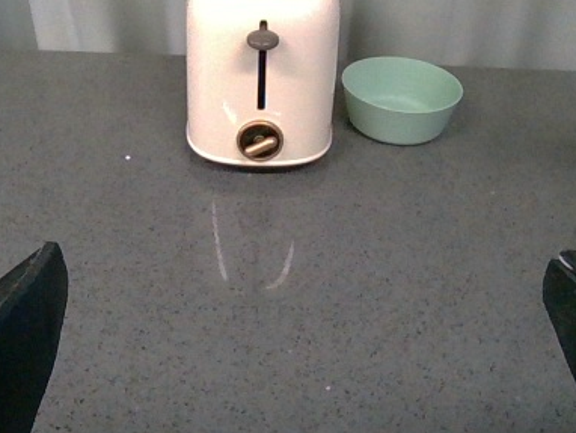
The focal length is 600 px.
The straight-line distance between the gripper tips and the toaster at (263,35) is 37 centimetres.
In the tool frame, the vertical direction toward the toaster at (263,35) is down.
